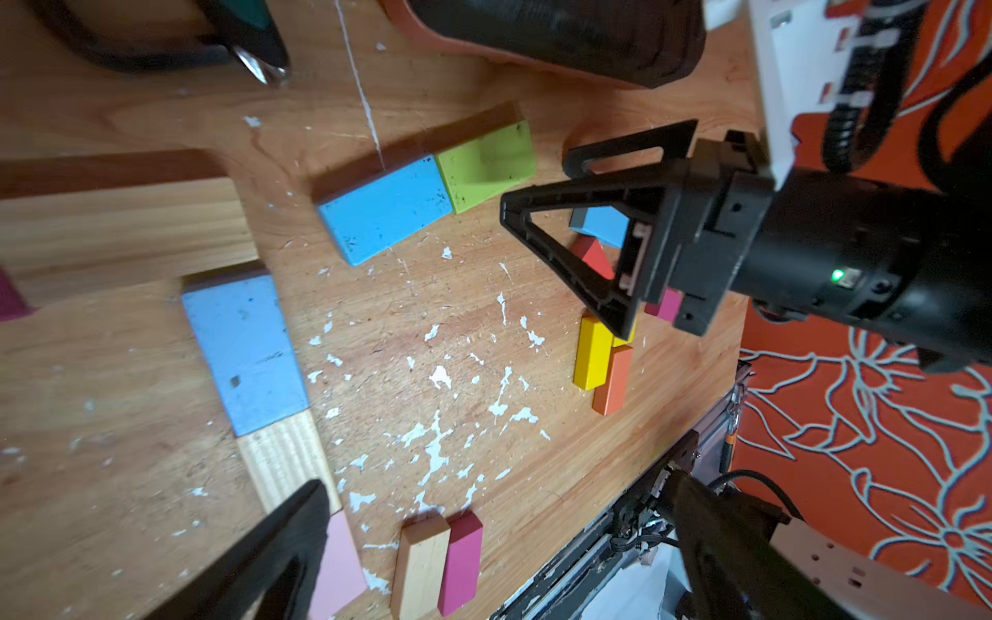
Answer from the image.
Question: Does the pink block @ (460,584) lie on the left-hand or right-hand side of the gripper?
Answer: Left

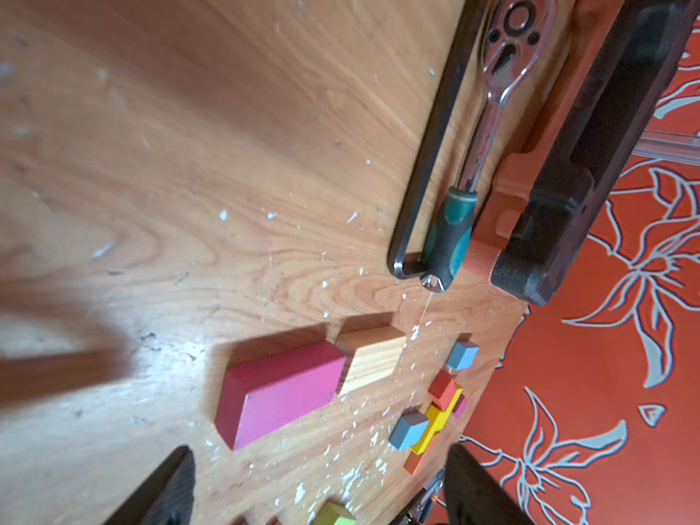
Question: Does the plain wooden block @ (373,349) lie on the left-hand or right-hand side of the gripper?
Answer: Right

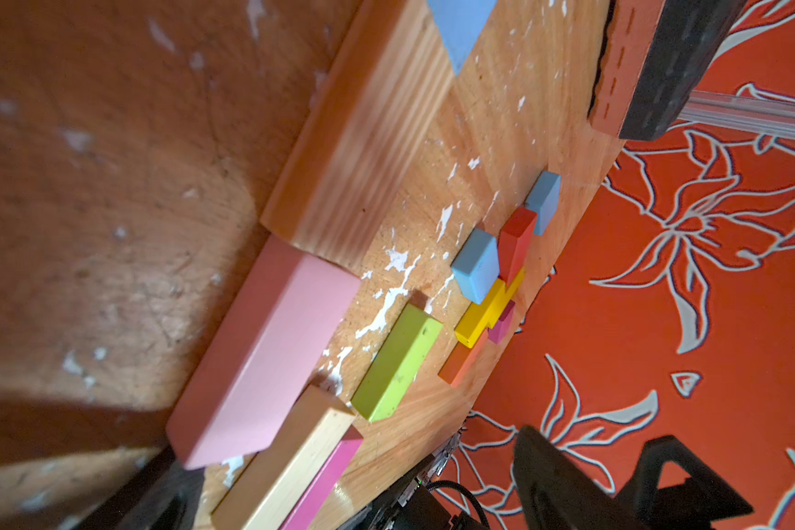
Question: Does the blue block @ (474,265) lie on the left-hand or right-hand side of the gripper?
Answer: Right

